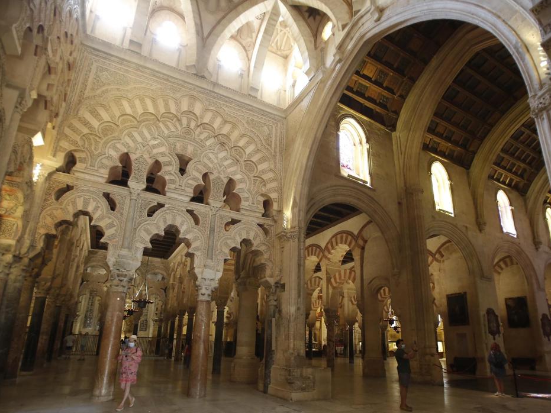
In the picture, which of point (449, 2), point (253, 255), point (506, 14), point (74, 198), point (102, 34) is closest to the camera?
point (506, 14)

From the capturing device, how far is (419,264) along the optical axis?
453 inches

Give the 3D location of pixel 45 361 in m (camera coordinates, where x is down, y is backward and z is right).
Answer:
(5.79, -14.04, -8.56)

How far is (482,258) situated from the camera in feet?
45.7

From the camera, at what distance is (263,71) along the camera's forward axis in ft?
37.4

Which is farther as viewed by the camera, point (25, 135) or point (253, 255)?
point (253, 255)

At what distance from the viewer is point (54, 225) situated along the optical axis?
7387 mm

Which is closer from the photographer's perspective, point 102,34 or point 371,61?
point 102,34

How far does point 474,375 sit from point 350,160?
894cm

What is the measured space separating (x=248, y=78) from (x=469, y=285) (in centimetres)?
1102

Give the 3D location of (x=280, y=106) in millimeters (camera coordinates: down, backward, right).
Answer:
(-3112, -11325, 163)

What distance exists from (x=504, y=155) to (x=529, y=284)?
18.7 ft

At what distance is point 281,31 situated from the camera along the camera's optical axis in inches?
457

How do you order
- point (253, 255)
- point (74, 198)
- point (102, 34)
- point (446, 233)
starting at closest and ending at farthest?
point (74, 198), point (102, 34), point (253, 255), point (446, 233)

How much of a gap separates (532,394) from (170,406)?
775 centimetres

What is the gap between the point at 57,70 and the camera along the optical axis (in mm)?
5586

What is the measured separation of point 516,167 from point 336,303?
10.5 metres

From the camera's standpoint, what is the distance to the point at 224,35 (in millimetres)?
10171

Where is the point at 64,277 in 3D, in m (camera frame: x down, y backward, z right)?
(2.52, -13.39, -7.48)

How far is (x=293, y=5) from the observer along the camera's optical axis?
406 inches

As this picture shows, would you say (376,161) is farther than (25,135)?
Yes

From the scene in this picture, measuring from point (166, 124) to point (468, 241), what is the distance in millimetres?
11713

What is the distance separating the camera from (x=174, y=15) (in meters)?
10.4
